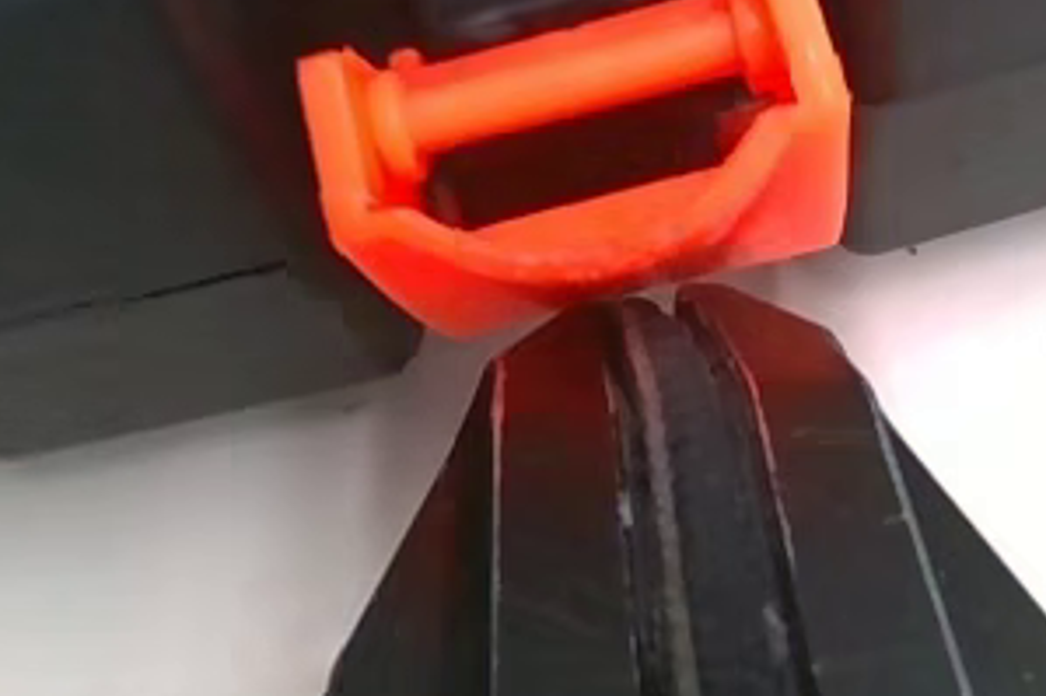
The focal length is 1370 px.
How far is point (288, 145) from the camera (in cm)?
7.6
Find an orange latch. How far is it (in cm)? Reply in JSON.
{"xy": [383, 120], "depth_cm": 7.1}
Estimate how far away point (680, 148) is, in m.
0.08
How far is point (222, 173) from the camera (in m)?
0.07
